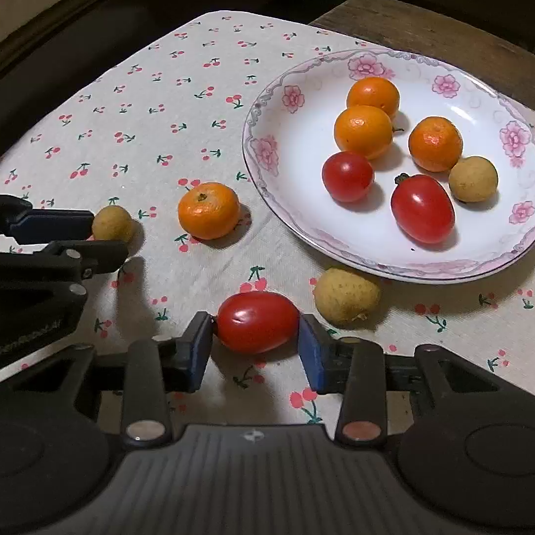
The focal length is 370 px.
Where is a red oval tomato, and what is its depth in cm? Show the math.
Pixel: (257, 322)
Opposite edges: (257, 291), (257, 353)
Size in the image = 353 - 291 = 62 px
Real size ≈ 2.5 cm
Depth = focal length · real size / size in the image = 370 · 2.5 / 62 = 14.9 cm
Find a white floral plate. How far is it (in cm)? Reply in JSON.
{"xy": [279, 160], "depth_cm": 21.1}
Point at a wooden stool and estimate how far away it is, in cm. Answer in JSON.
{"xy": [422, 27], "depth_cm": 33.4}
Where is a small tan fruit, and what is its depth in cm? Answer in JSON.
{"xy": [113, 223], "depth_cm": 19.9}
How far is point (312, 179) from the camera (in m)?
0.21
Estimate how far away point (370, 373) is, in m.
0.08
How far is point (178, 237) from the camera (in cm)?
21.1
